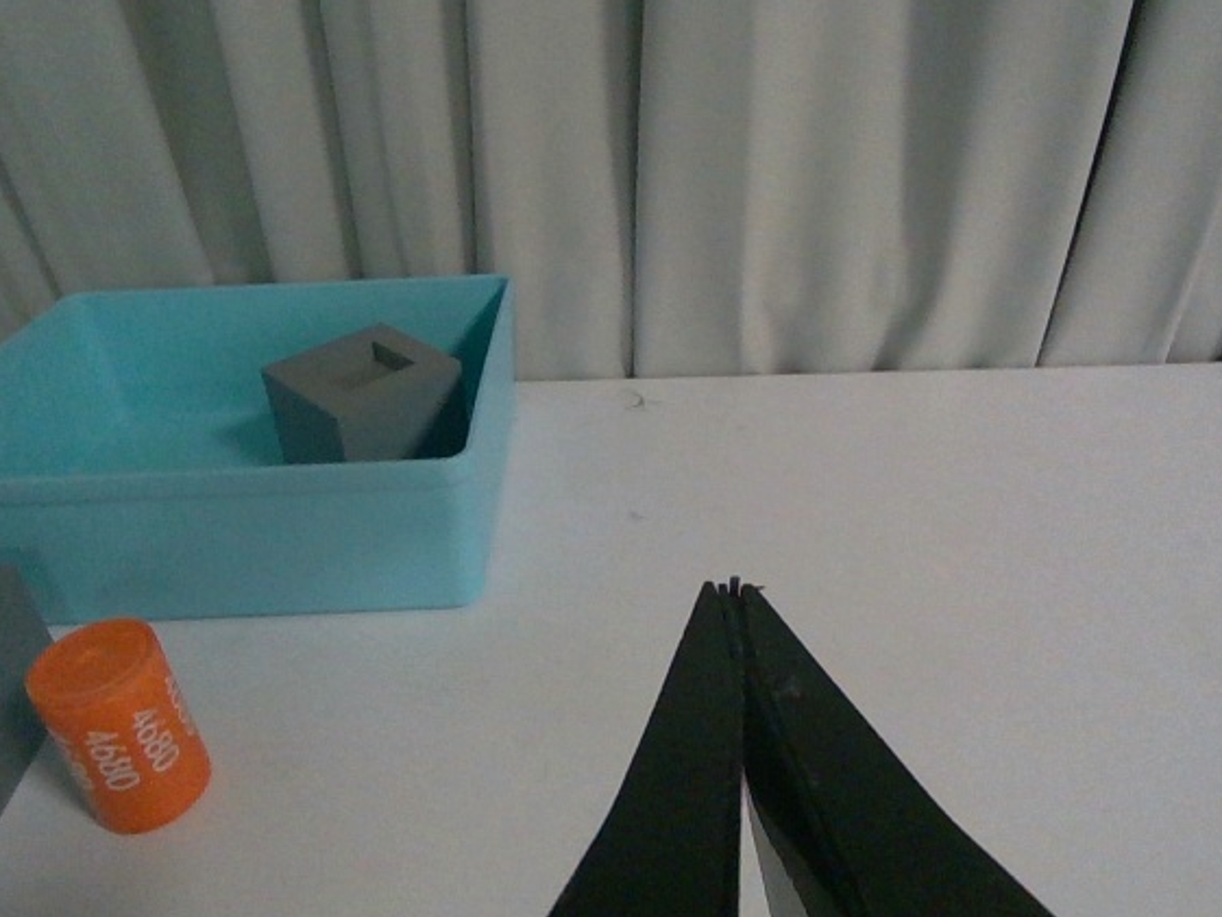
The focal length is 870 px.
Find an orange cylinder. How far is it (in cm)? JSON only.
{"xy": [118, 726], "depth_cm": 33.5}
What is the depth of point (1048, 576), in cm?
48.8
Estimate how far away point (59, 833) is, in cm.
36.6
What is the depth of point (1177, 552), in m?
0.50
